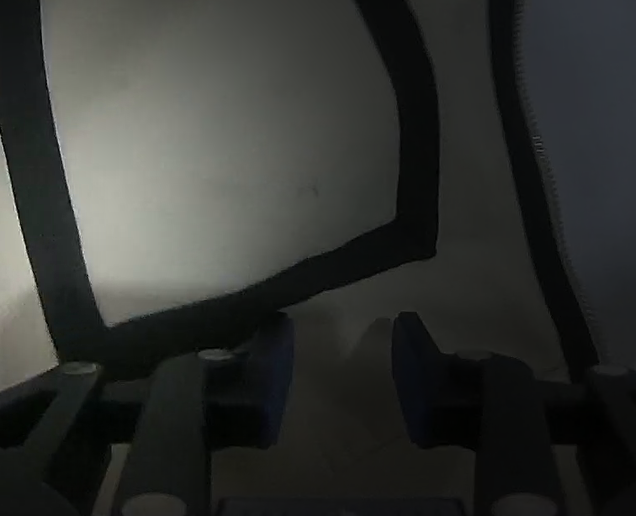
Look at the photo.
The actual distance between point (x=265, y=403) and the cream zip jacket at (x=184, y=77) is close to 87 millimetres.
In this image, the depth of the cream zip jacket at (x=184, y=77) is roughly 147 millimetres.
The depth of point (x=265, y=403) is 97 millimetres.
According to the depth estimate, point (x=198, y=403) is 89 millimetres from the camera.
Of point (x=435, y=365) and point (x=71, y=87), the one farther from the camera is point (x=71, y=87).
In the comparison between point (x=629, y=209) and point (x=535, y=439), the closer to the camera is point (x=535, y=439).
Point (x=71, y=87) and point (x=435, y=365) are 104 millimetres apart.
